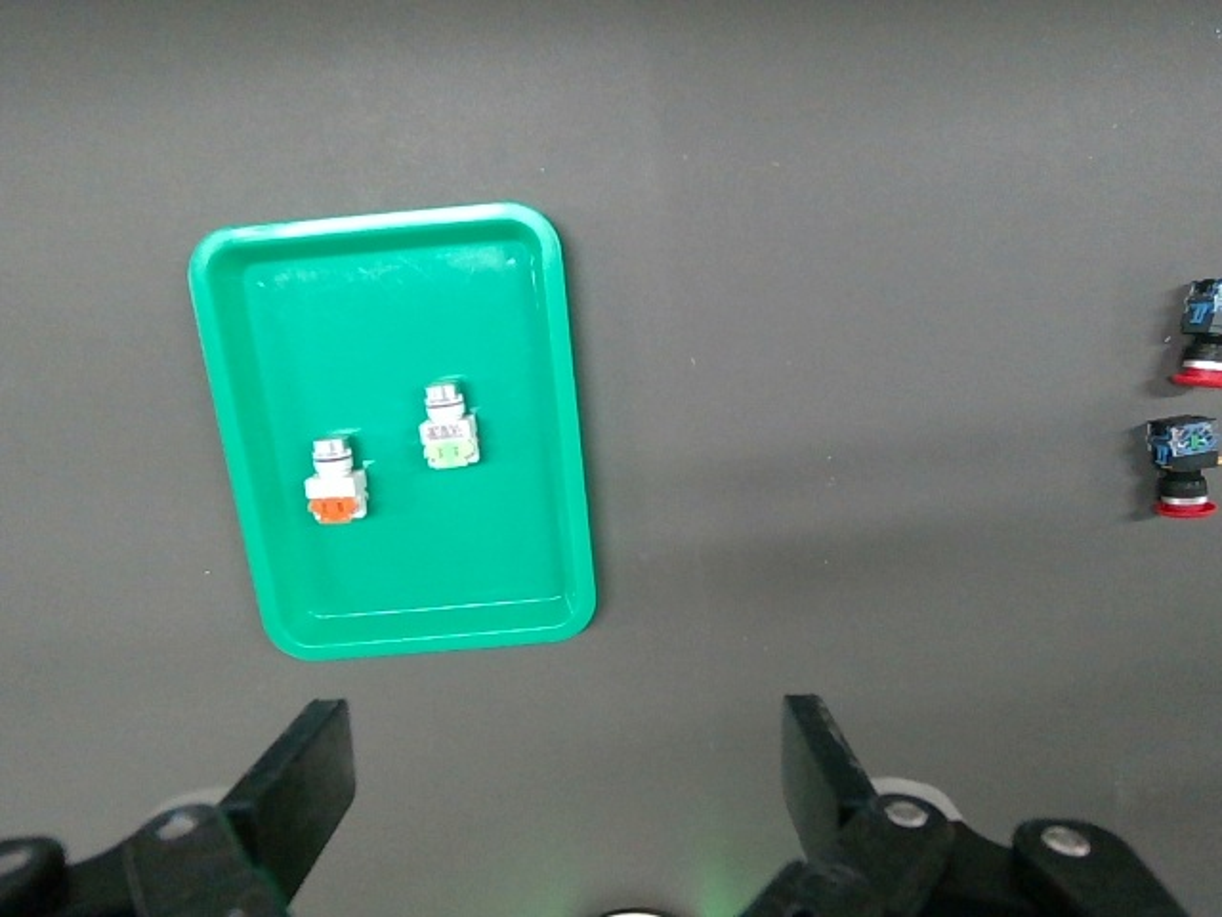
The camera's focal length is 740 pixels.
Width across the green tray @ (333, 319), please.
0.262 m
